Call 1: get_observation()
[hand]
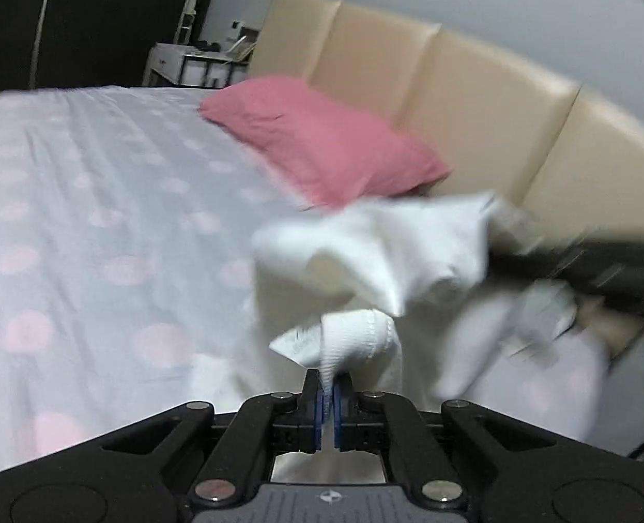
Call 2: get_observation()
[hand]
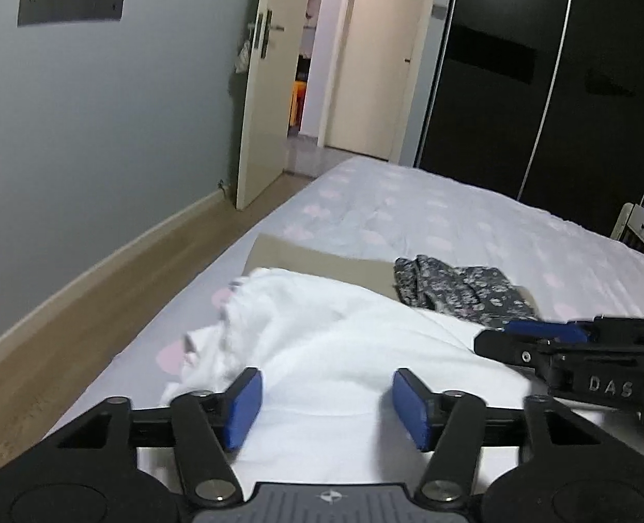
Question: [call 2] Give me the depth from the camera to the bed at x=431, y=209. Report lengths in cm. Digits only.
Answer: 112.2

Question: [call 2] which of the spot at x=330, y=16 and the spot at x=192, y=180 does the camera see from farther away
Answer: spot at x=330, y=16

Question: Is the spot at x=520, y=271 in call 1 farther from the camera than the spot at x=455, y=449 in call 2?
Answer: Yes.

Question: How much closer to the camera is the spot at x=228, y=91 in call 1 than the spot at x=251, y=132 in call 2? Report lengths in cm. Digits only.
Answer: 85.8

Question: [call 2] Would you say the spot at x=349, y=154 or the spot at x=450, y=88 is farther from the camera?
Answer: spot at x=349, y=154

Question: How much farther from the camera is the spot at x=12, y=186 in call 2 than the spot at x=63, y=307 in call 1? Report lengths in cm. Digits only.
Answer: 45.8

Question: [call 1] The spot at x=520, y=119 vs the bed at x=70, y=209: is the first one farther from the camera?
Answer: Yes.

